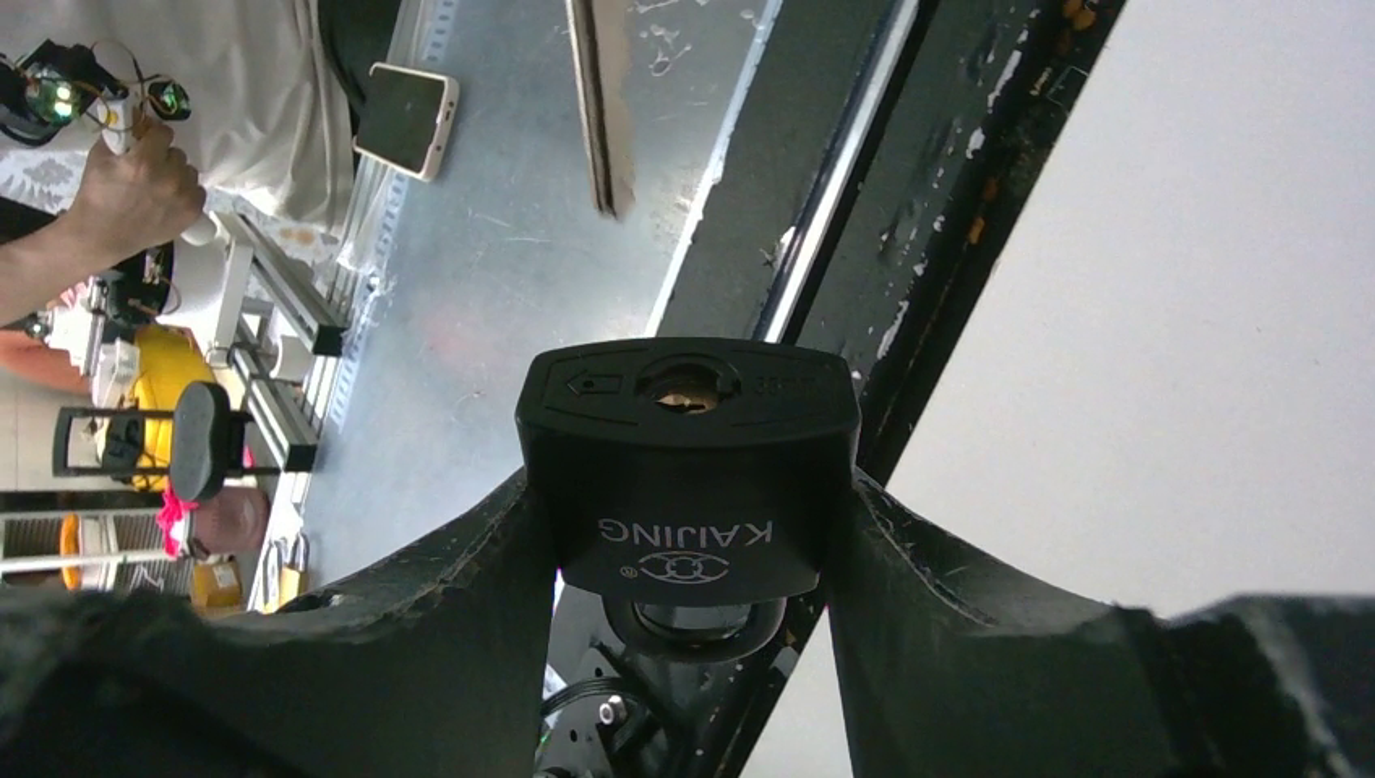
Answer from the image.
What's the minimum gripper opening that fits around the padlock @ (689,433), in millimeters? About 55mm across.
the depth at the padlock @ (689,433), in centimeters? Close to 10.9cm.
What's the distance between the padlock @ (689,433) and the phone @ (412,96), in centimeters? Roughly 55.9cm in a straight line.
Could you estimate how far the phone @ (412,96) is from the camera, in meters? About 0.559m from the camera.
